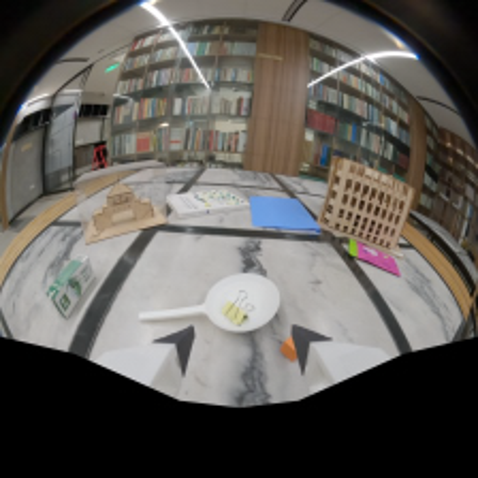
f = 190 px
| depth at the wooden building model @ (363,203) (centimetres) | 54 |
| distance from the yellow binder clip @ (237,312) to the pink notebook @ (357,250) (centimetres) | 45 |
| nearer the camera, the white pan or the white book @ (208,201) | white pan |
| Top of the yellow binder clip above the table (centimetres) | 4 |
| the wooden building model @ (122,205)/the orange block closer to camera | orange block |
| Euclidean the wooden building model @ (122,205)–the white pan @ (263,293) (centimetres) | 46 |
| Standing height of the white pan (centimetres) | 4 |
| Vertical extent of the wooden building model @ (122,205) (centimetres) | 13 |
